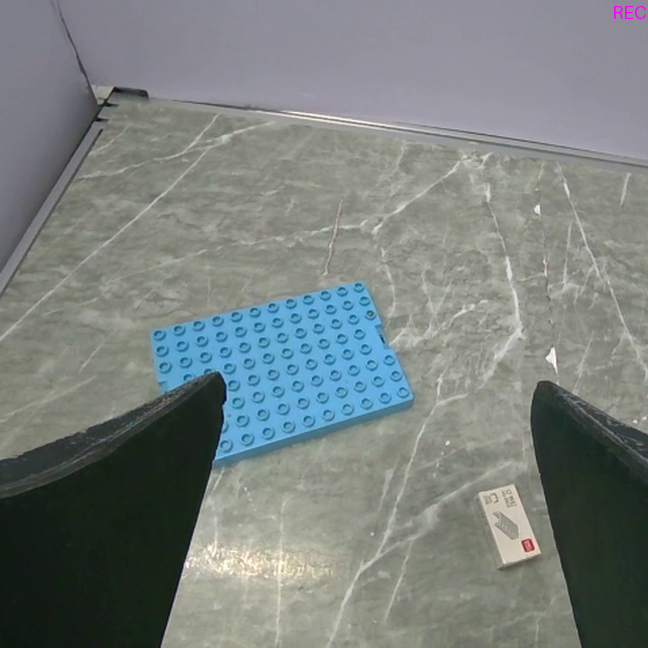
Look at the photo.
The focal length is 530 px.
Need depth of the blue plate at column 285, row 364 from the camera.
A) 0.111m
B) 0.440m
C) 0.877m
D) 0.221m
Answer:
B
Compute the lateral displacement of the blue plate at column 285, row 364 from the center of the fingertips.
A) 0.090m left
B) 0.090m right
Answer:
A
